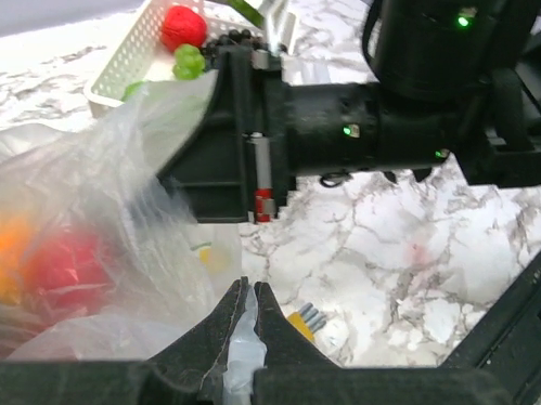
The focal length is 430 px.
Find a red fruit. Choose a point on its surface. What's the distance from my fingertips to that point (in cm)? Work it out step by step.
Where the fingertips would meet: pixel (251, 292), depth ≈ 14.9 cm
Red fruit: pixel (183, 27), depth ≈ 59.9 cm
Ahead = object depth − fingertip depth = 59.9 − 14.9 = 45.0 cm
Right of the fingertips ≈ -11.6 cm
Down from the fingertips ≈ -32.0 cm
Straight-line distance = √(ahead² + right² + down²) = √(45.0² + (-11.6)² + (-32.0)²) = 56.4 cm
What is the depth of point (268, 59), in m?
0.219
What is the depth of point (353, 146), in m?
0.250
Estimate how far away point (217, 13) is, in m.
0.636
